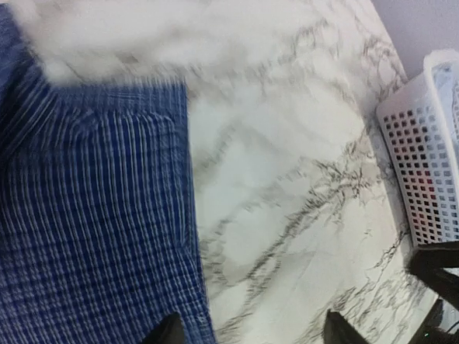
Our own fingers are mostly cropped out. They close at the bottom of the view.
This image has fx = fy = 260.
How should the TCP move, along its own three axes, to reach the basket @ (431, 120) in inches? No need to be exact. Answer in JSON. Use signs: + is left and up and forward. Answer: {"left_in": -7, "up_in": 2, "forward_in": 7}
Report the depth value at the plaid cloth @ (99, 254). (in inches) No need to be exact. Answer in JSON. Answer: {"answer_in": 6}
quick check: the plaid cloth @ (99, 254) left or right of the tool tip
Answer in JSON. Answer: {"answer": "left"}
